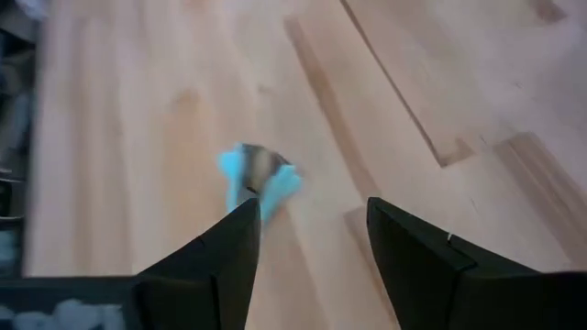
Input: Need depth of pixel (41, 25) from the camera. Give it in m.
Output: About 0.432 m.
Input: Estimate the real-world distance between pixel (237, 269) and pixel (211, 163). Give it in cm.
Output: About 15.3 cm.
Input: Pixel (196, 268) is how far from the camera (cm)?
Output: About 6.1 cm.
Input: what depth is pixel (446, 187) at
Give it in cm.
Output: About 15.0 cm.
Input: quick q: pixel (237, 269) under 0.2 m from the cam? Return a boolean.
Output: True
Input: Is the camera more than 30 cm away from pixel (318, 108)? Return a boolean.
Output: False
